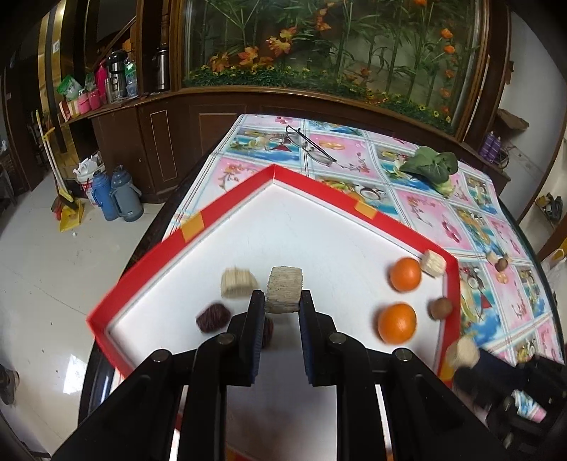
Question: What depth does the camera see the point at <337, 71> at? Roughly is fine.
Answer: about 86 cm

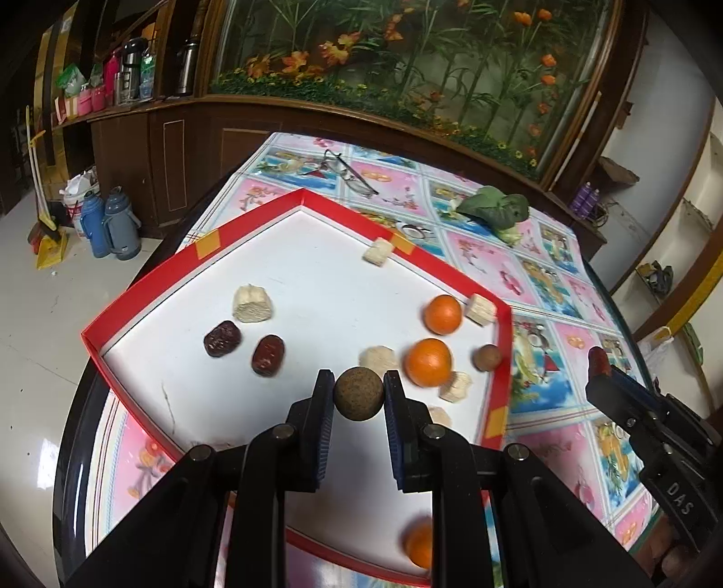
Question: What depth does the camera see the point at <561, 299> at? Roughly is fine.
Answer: about 36 cm

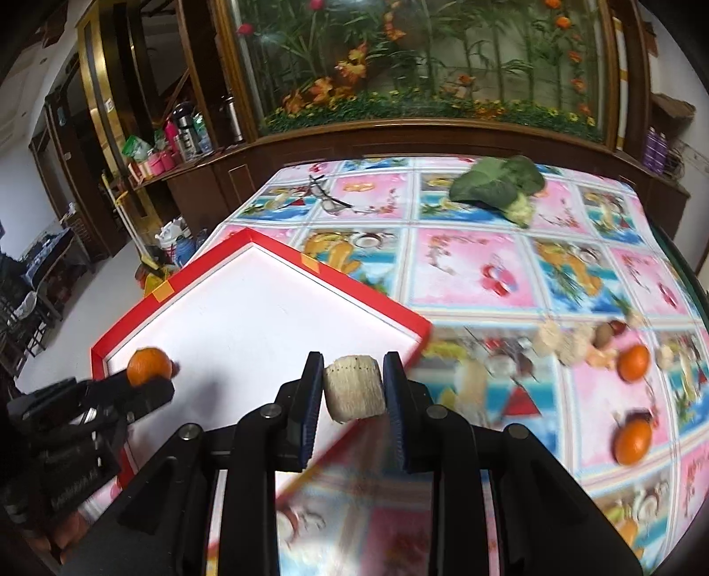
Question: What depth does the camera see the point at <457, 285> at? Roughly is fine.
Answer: about 24 cm

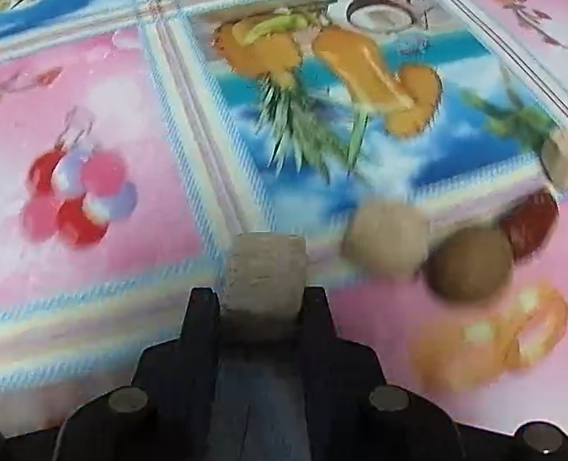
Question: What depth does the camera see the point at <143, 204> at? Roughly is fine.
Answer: about 15 cm

